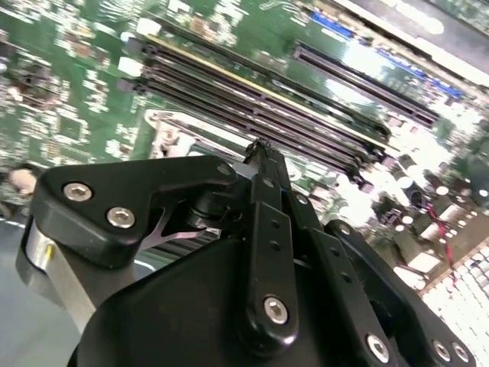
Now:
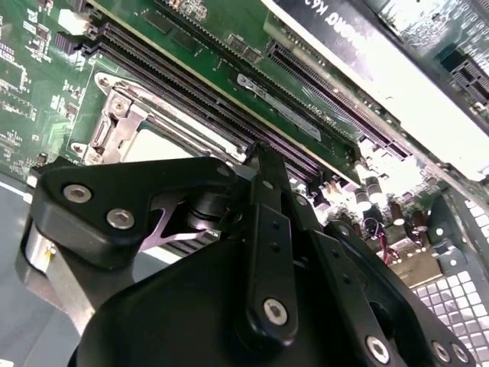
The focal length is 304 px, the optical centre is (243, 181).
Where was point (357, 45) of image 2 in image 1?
[386, 0]
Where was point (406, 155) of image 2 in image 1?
[432, 122]
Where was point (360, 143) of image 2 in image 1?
[386, 123]
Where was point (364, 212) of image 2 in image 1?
[405, 190]
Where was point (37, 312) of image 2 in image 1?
hidden
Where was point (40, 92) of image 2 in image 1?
[97, 141]
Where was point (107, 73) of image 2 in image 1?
[156, 109]
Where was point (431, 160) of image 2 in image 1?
[466, 84]
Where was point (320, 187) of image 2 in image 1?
[360, 171]
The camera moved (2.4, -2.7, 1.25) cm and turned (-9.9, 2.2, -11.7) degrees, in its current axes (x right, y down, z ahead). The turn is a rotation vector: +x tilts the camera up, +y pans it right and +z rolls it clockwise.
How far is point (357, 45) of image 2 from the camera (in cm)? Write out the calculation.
Same point in image 1: (386, 0)
Lens distortion: small
Corrected for the turn = (386, 0) rotated by (9.9, -2.2, 11.7) degrees = (430, -38)
Parallax in y = -38 − 45 = -83 px
Pixels from centre = -38 − 181 = -219 px
Depth = (focal length × move down − pixels from centre × move ahead) ÷ parallax = (304 × (-2.7) − (-219) × 1.25) ÷ (-83) = (-820.8 − (-273.75)) ÷ (-83) = -547.05 ÷ (-83) = 6.6 cm
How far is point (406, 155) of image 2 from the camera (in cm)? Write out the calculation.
Same point in image 1: (432, 122)
Lens distortion: small
Corrected for the turn = (432, 122) rotated by (9.9, -2.2, 11.7) degrees = (436, 108)
Parallax in y = 108 − 155 = -47 px
Pixels from centre = 108 − 181 = -73 px
Depth = (focal length × move down − pixels from centre × move ahead) ÷ parallax = (304 × (-2.7) − (-73) × 1.25) ÷ (-47) = (-820.8 − (-91.25)) ÷ (-47) = -729.55 ÷ (-47) = 15.5 cm
